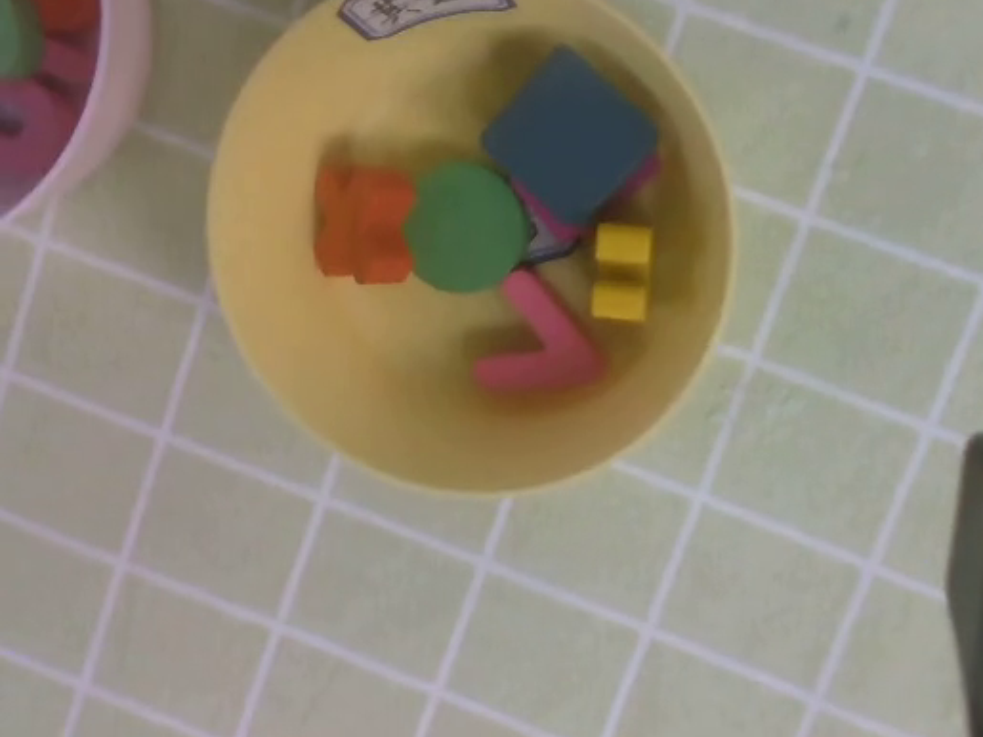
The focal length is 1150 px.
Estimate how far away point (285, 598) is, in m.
0.331
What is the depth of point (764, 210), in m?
0.304
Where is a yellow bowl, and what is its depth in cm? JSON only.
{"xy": [392, 83], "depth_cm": 30.6}
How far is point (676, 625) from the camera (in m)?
0.318
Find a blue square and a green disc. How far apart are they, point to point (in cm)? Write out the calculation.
Blue square: at (569, 136), depth: about 28.1 cm
Green disc: at (468, 226), depth: about 29.7 cm
Gap across the image: about 3.4 cm
Depth gap = 29.7 - 28.1 = 1.6 cm
Straight-line distance = sqrt(gap across the image^2 + depth gap^2) = sqrt(3.4^2 + 1.6^2) = 3.8 cm
